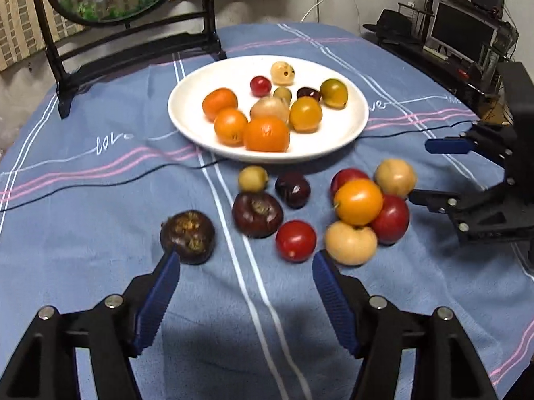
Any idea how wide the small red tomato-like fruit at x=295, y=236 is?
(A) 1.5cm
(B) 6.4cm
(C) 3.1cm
(C)

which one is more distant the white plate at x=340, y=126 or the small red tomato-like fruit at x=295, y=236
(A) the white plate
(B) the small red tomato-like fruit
(A)

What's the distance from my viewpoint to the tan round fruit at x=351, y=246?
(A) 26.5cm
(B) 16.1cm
(B)

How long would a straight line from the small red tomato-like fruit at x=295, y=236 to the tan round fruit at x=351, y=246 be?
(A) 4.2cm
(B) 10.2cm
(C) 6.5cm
(A)

